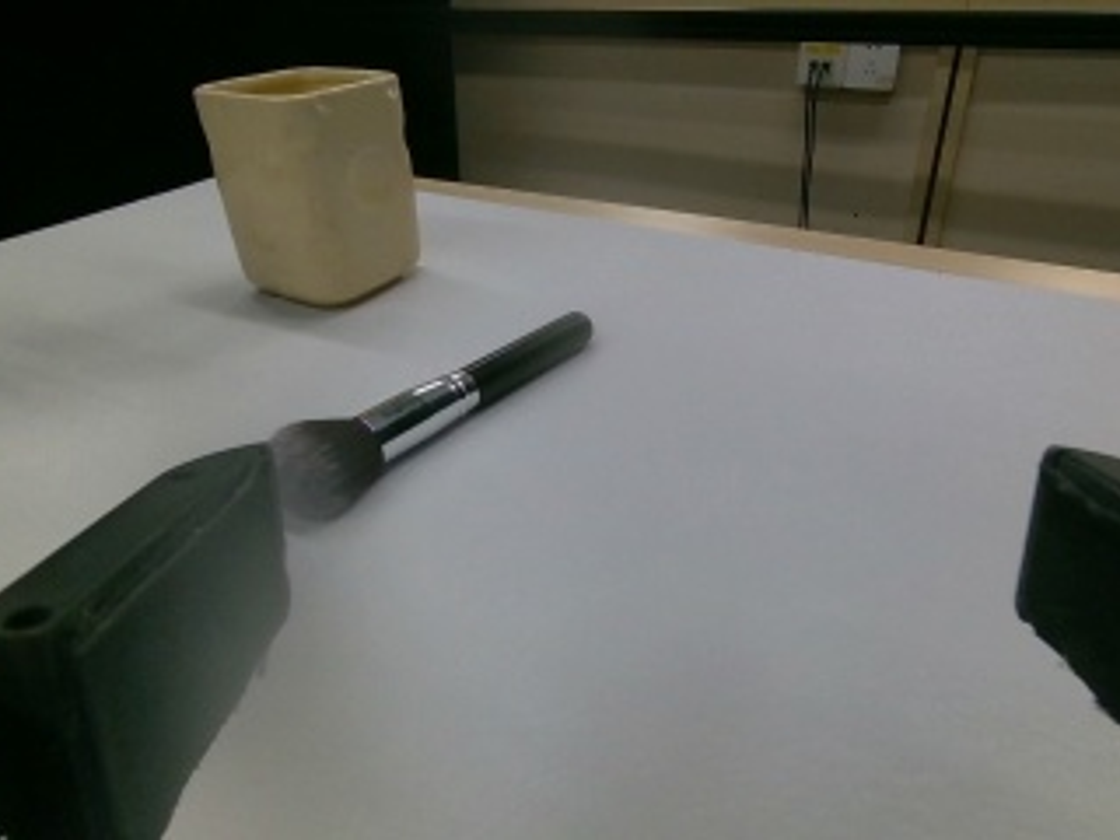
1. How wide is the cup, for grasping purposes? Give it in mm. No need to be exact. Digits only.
99
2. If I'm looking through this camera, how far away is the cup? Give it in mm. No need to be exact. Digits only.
356
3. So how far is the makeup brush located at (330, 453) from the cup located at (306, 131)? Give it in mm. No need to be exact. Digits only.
184
